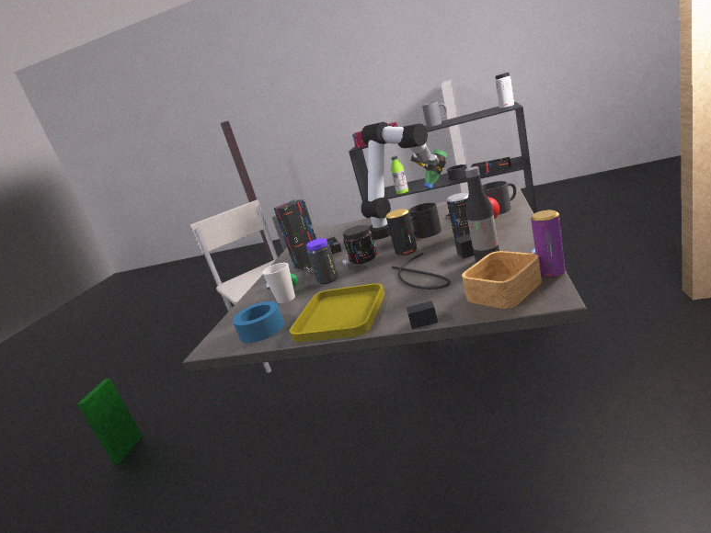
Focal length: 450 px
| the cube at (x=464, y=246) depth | 113.8 cm |
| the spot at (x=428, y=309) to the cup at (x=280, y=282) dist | 45.2 cm |
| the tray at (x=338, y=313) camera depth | 104.3 cm |
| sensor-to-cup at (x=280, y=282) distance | 117.4 cm |
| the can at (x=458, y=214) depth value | 123.8 cm |
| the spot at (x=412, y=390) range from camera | 200.7 cm |
